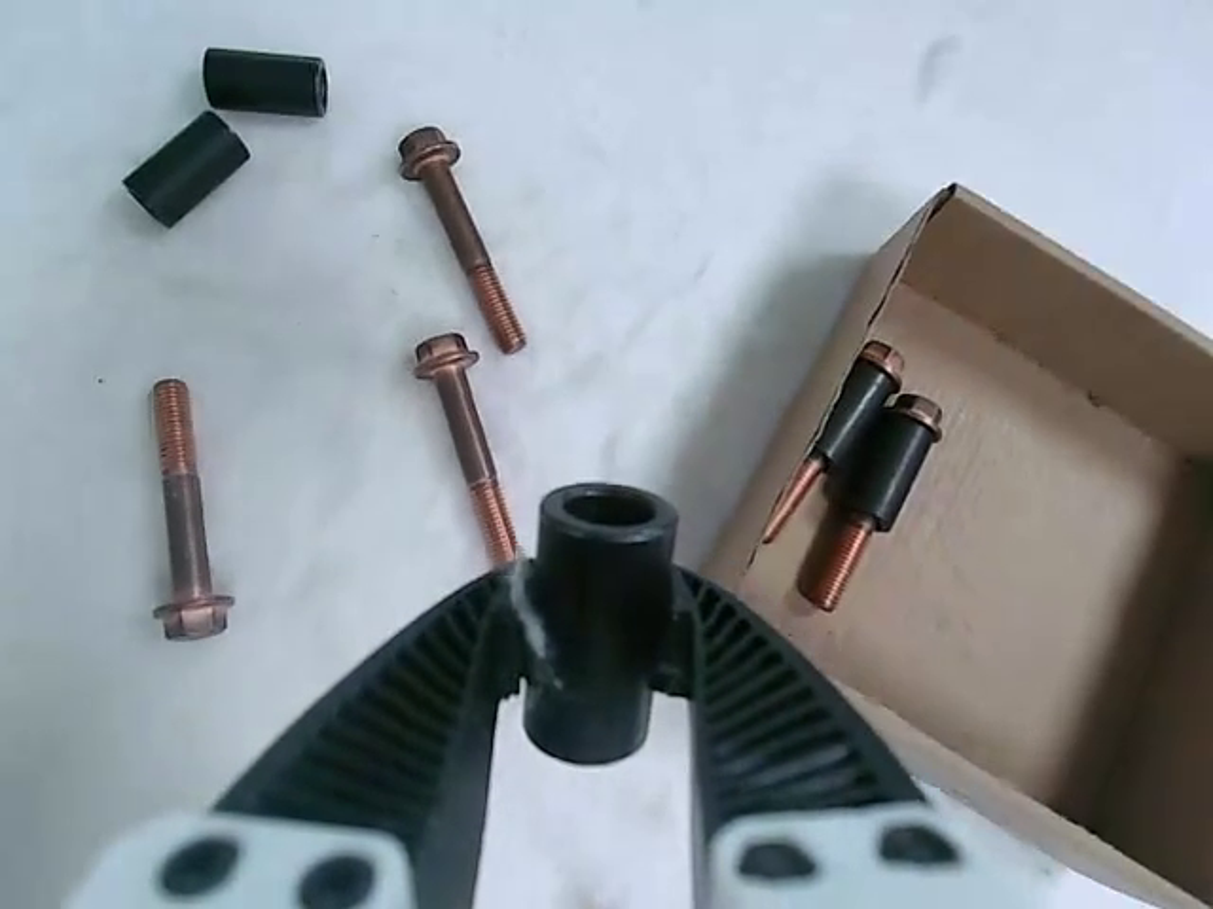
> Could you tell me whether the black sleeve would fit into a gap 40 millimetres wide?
yes
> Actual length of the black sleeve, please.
Estimated 42 millimetres.
